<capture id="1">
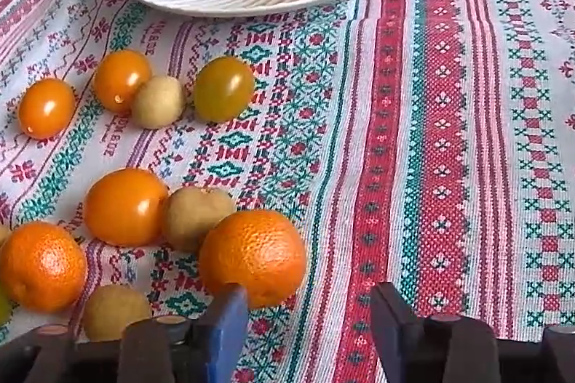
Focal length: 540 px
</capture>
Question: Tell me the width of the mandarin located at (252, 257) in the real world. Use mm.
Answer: 37 millimetres.

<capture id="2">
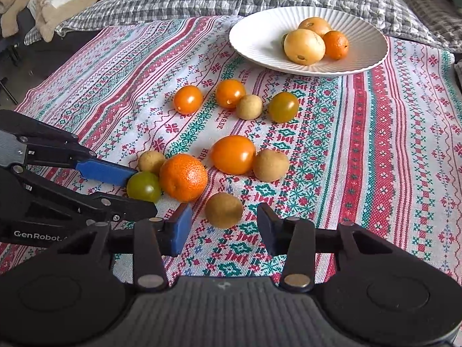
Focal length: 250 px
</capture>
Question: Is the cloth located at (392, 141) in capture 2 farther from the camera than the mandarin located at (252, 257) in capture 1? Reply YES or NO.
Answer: YES.

